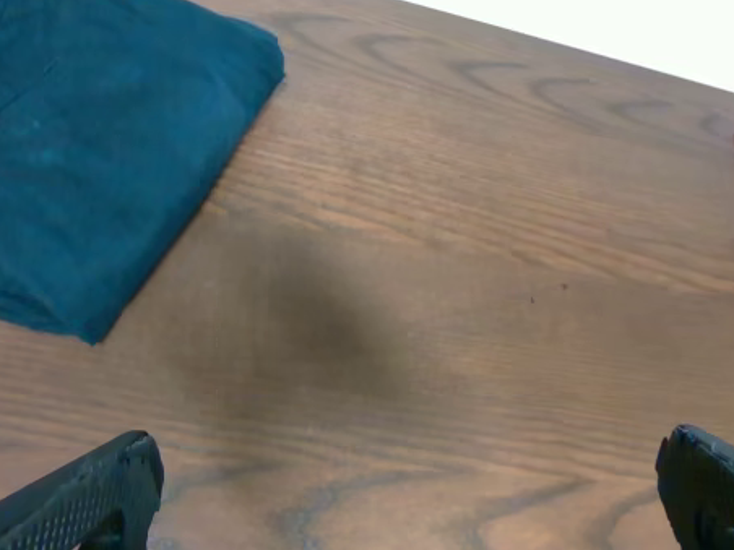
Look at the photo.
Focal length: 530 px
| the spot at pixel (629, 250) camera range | 0.489 metres |
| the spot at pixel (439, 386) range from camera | 0.382 metres |
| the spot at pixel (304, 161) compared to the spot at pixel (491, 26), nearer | the spot at pixel (304, 161) |
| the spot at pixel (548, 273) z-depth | 0.454 metres |
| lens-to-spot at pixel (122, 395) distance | 0.338 metres |
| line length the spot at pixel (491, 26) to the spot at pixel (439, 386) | 0.464 metres |
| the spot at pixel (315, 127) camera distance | 0.484 metres |
